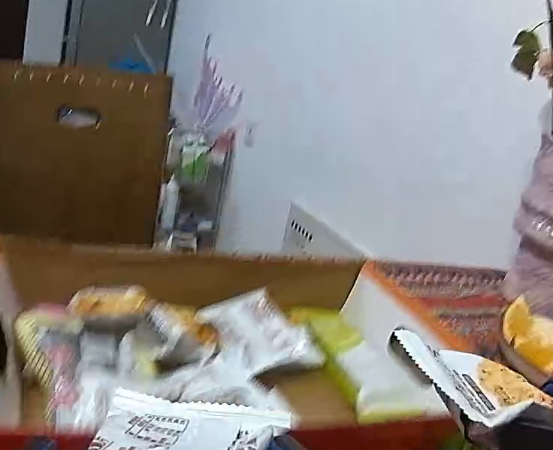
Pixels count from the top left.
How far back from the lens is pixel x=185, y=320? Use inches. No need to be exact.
16
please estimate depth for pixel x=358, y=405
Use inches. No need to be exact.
15
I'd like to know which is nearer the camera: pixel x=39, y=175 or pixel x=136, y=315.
pixel x=136, y=315
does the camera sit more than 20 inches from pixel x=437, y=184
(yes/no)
yes
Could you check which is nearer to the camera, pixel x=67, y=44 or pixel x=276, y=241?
pixel x=276, y=241
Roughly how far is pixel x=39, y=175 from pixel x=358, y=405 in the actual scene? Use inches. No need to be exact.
35
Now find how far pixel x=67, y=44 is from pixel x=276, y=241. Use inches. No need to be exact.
68
